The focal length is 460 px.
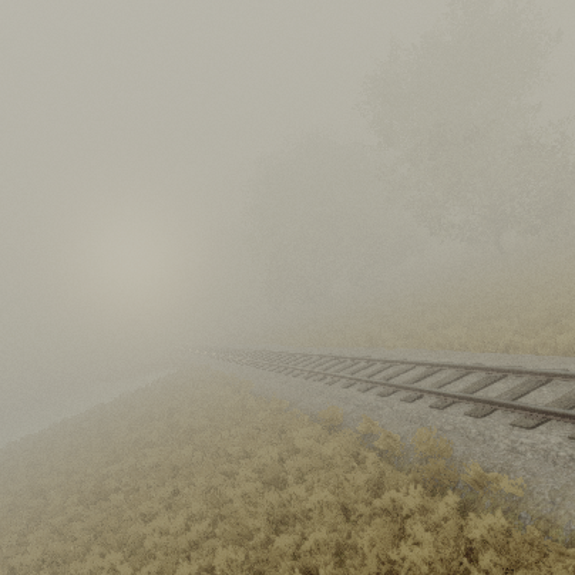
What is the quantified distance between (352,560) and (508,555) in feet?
8.00

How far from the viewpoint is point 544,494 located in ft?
22.0

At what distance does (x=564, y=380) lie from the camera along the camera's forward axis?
9.88 metres

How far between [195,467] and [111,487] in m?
3.12

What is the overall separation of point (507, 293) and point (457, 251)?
33.5 m

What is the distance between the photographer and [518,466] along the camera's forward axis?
7618 mm

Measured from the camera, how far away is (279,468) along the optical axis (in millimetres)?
10966

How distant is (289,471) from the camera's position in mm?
11455

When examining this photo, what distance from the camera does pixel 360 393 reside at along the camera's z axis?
14.2 m

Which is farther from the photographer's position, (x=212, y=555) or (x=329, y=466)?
(x=329, y=466)

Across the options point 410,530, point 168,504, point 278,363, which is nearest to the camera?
point 410,530

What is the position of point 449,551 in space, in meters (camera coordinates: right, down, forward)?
(2.24, 3.68, 6.07)

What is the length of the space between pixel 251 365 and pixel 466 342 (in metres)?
14.5

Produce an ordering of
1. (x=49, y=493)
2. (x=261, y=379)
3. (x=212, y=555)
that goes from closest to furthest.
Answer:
(x=212, y=555), (x=49, y=493), (x=261, y=379)

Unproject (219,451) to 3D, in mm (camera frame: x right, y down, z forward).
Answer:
(-2187, 5312, 13919)

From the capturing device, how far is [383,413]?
1214cm

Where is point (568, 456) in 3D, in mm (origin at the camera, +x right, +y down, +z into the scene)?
(4424, 2710, 7292)

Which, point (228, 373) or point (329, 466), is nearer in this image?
point (329, 466)

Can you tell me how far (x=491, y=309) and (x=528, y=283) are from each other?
271 centimetres

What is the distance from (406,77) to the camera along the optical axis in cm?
3424

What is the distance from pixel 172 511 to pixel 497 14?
3298cm

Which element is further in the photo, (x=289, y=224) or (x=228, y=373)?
(x=289, y=224)
